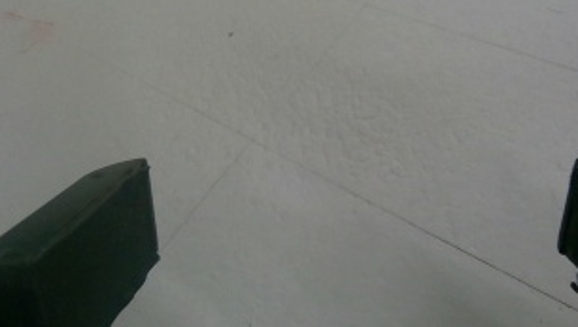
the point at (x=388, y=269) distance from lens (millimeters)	143
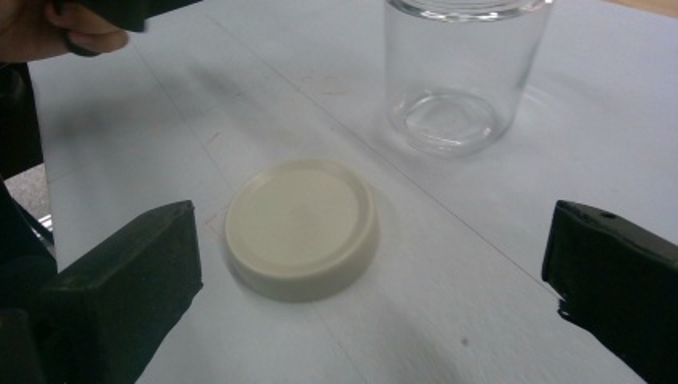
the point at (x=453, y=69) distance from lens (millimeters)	192
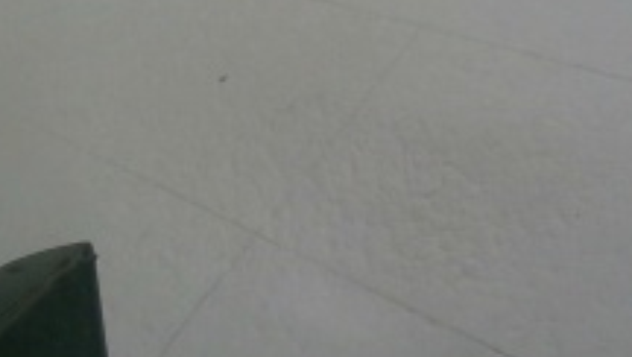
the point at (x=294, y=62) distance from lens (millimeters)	229
